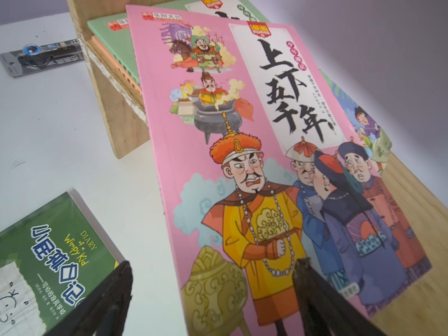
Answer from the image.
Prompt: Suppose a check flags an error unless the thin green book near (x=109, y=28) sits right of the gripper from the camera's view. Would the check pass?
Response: no

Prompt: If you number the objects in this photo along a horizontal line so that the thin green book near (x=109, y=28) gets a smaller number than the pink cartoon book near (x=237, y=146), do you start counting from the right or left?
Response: left

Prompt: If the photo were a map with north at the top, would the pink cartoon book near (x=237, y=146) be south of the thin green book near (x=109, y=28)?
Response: yes

